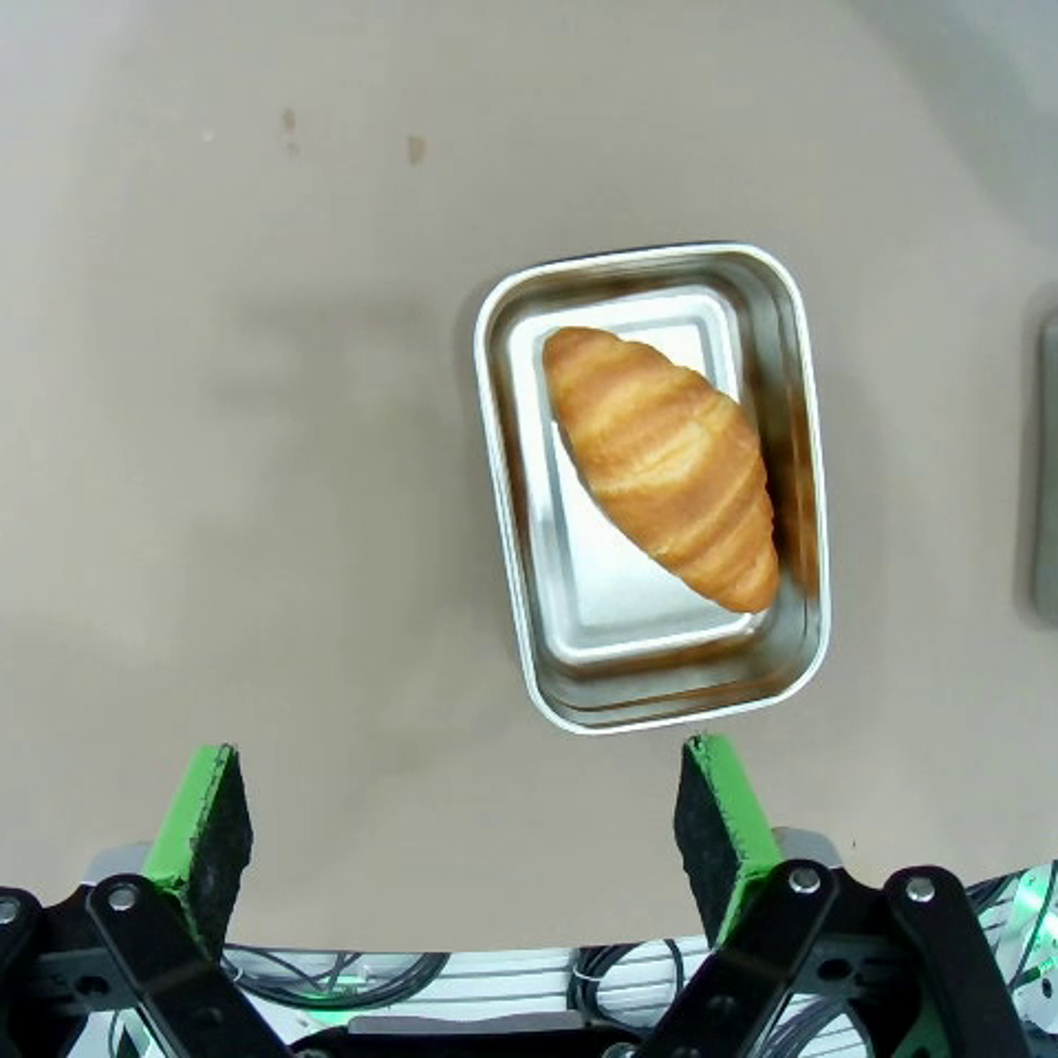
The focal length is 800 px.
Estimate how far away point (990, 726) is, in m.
0.36
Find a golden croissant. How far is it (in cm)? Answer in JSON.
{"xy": [664, 450], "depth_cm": 29.3}
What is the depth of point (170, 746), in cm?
38.8
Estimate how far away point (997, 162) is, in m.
0.30
